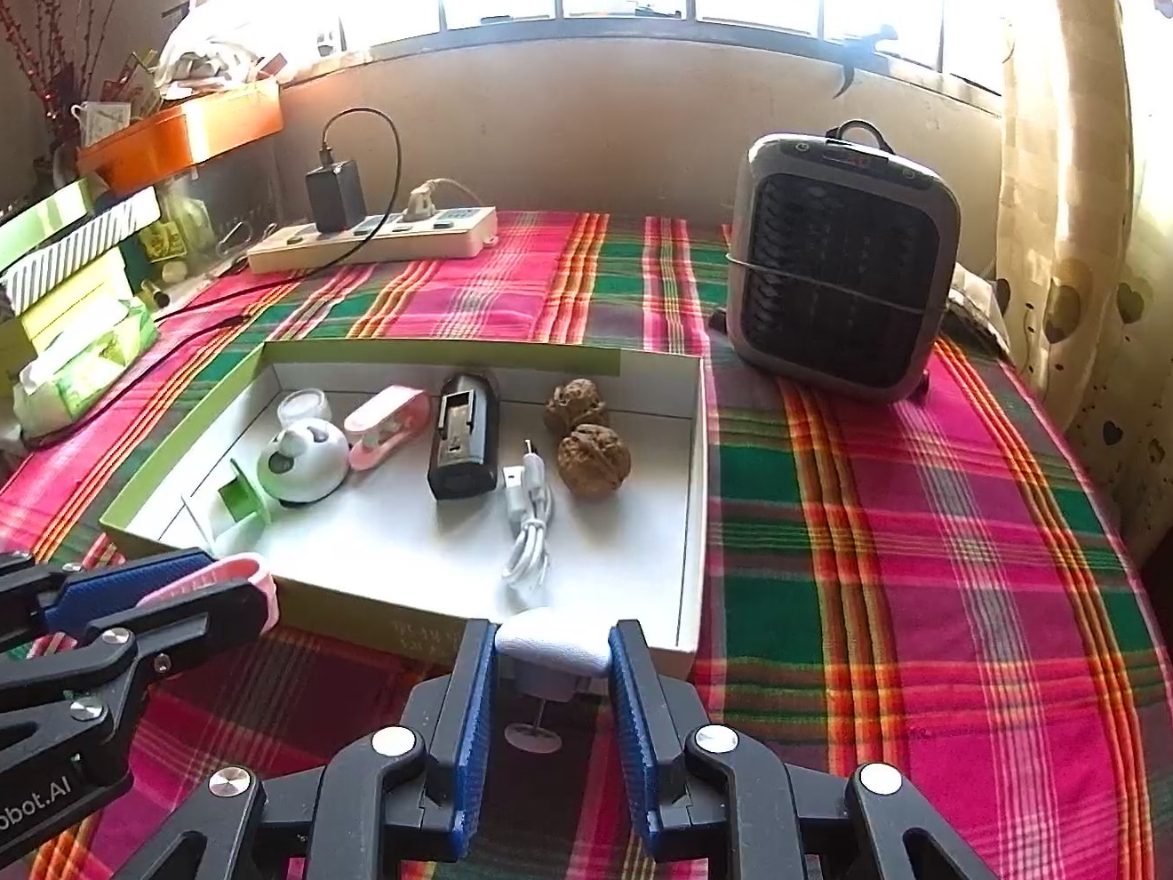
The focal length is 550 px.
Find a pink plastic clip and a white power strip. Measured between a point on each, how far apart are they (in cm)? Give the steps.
Pink plastic clip: at (395, 413), depth ≈ 24.2 cm
White power strip: at (454, 233), depth ≈ 41.4 cm
Difference in the image plane ≈ 18.2 cm
Depth difference = 41.4 − 24.2 = 17.2 cm
Straight-line distance = √(difference in the image plane² + depth difference²) = √(18.2² + 17.2²) = 25.0 cm
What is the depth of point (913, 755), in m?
0.136
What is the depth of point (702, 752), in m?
0.076
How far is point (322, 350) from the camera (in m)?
0.271
